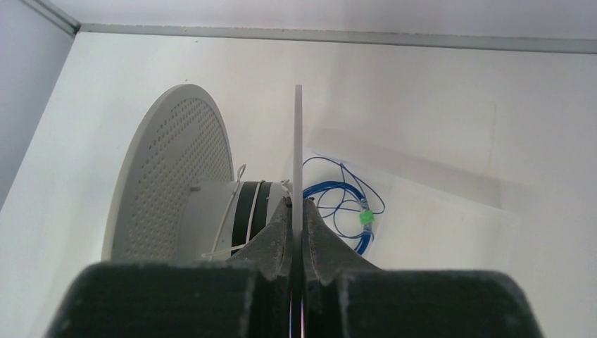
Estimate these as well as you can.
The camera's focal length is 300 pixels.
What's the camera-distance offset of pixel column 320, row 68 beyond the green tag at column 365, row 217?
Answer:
about 10.1 cm
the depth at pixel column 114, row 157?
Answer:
about 58.6 cm
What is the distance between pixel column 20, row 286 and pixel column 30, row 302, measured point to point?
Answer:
about 4.3 cm
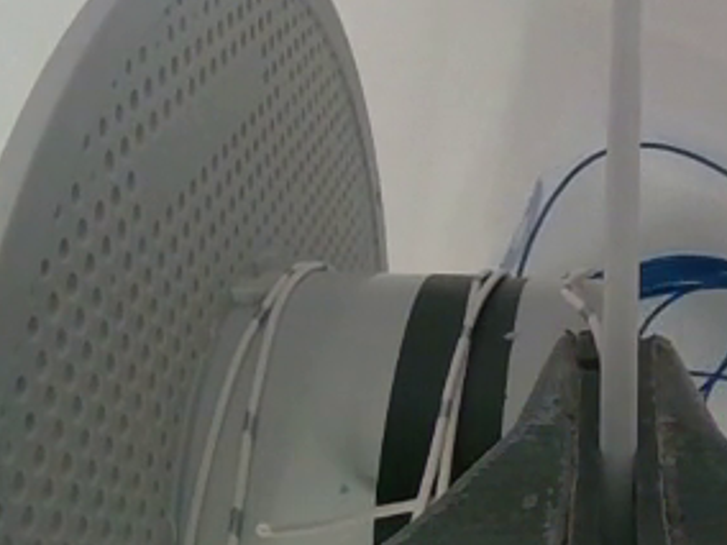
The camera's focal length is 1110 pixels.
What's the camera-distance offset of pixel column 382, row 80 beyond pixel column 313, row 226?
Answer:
about 19.6 cm
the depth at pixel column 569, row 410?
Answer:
about 11.2 cm
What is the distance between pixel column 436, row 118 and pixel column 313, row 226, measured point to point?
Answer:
about 19.8 cm
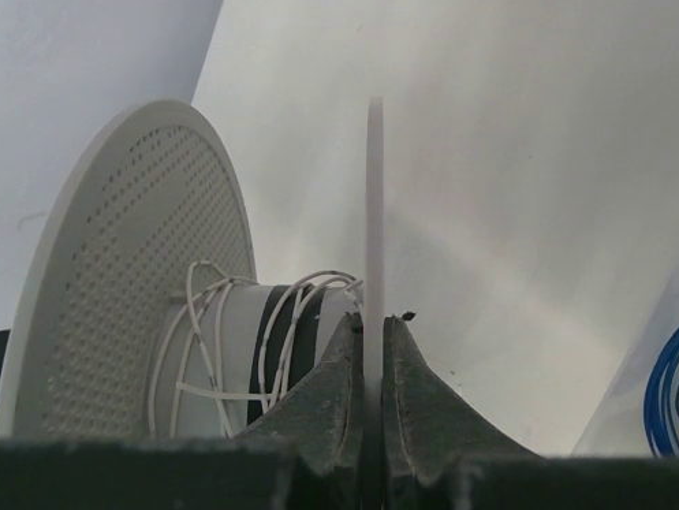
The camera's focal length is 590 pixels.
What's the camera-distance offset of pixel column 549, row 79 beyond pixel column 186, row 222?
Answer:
about 18.4 cm
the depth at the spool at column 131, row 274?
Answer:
about 14.3 cm
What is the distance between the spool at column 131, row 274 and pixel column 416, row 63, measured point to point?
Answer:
about 35.4 cm
